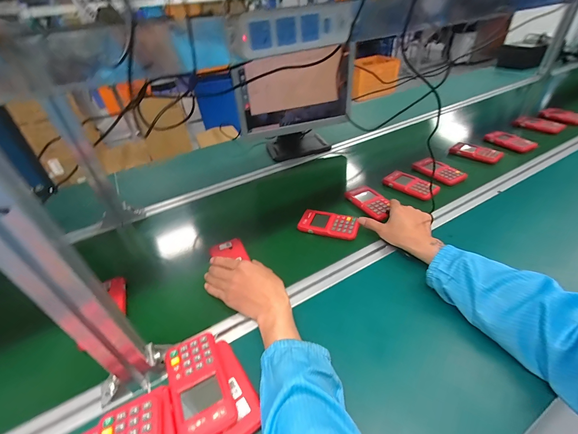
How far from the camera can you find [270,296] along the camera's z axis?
438 mm

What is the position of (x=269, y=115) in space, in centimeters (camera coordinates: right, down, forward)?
(-6.0, -31.3, 87.3)

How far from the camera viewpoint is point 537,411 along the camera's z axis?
34.6 cm

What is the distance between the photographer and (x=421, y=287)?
1.615ft

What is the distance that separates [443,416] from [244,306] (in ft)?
1.02

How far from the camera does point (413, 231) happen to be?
52.5 cm

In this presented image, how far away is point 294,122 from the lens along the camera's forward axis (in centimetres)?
90.1

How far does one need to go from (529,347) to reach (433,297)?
0.13m

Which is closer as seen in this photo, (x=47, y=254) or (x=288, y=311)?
(x=47, y=254)

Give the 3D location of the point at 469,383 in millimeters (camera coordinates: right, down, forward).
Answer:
(244, 224, 381)

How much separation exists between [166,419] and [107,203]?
0.51m

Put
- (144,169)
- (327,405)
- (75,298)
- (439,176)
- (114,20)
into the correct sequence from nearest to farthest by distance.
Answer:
(75,298) → (327,405) → (114,20) → (439,176) → (144,169)

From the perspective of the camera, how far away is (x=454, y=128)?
1196 mm

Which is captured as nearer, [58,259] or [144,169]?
[58,259]

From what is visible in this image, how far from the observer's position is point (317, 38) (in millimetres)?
437

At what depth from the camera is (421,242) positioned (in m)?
0.51

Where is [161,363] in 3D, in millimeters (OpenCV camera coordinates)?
(-184, 210, 408)

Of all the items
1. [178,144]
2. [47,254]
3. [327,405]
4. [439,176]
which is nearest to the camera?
[47,254]

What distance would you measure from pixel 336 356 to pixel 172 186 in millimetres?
957

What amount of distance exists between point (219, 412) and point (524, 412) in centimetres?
37.5

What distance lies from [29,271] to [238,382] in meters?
0.27

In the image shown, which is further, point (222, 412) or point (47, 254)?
point (222, 412)

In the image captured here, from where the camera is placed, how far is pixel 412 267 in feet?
1.71
